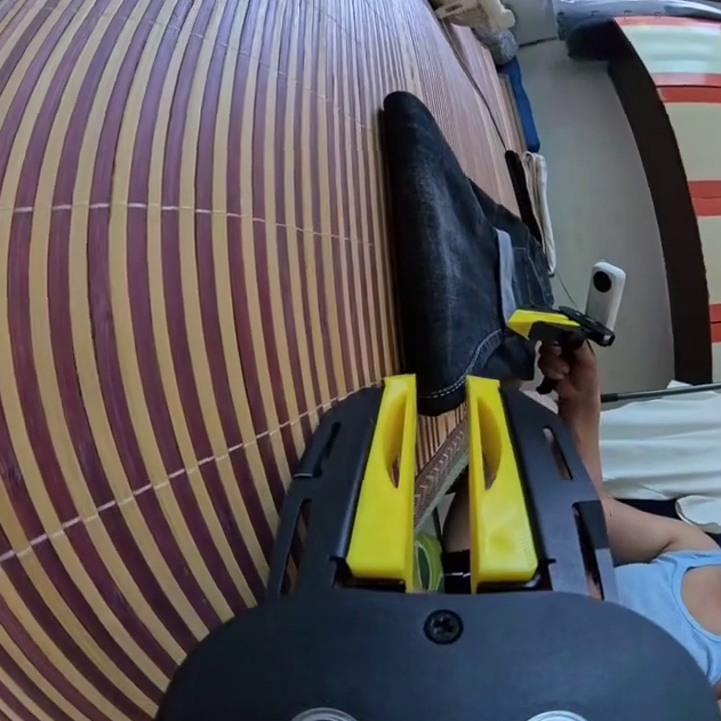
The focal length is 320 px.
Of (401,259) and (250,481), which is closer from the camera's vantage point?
(250,481)

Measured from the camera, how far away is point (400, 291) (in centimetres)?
27.3

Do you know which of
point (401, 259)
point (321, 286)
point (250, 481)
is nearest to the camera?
point (250, 481)

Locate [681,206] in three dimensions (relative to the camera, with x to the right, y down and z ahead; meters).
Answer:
(1.629, -0.879, 0.998)

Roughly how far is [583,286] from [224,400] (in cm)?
232.2

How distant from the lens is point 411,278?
0.26m

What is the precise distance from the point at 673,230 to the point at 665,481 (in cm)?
157.2

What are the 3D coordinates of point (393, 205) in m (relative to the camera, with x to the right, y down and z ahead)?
(0.025, -0.139, 0.268)

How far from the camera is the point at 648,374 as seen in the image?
1641 millimetres

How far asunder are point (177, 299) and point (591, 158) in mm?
2561

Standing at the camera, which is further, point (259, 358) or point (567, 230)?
point (567, 230)

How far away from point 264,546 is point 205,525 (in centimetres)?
3.6

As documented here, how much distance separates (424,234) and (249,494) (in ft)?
0.72

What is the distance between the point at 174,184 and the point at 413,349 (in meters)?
0.20

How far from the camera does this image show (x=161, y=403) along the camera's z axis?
122mm

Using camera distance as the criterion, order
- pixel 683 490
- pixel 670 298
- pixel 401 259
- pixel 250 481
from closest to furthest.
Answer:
pixel 250 481
pixel 401 259
pixel 683 490
pixel 670 298

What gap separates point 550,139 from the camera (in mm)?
1679

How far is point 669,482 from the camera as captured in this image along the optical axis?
0.65 meters

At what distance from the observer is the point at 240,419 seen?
15.2 cm

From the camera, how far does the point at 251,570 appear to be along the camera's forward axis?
13.9cm

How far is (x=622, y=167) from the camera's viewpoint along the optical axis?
1.46 m

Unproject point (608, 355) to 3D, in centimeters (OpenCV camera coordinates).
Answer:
(171.2, -5.1, 178.3)

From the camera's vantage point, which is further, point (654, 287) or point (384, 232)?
point (654, 287)
